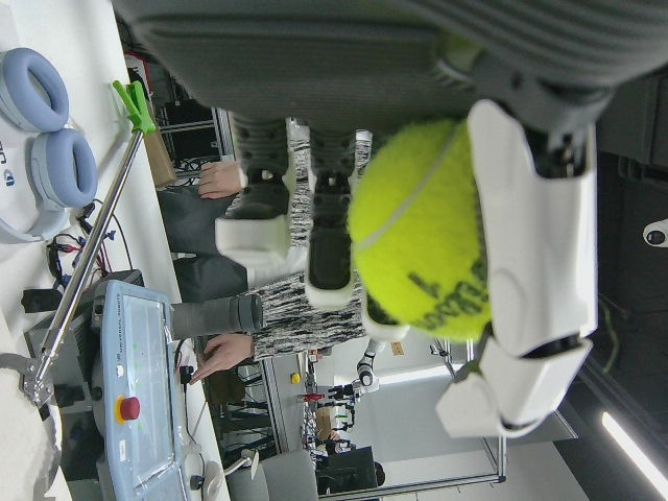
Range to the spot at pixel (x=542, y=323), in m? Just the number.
0.080
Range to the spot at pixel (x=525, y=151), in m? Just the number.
0.072
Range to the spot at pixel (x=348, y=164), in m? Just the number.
0.176
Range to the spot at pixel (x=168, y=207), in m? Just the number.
1.216
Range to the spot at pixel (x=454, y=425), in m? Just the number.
0.114
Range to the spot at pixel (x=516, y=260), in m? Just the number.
0.079
